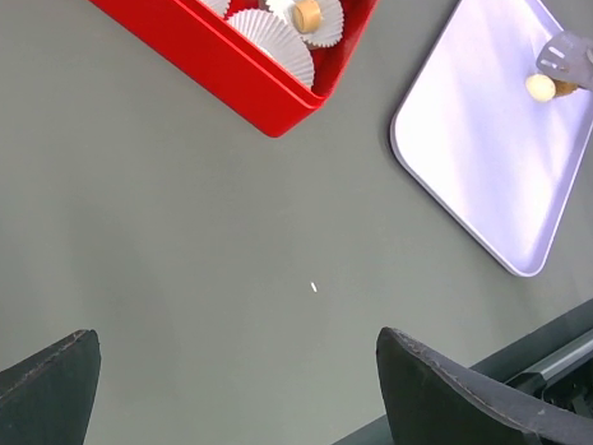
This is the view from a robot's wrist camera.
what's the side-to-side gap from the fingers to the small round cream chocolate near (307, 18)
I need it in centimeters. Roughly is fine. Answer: right 6 centimeters
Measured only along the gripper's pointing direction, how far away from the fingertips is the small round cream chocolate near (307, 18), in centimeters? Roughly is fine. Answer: approximately 34 centimeters
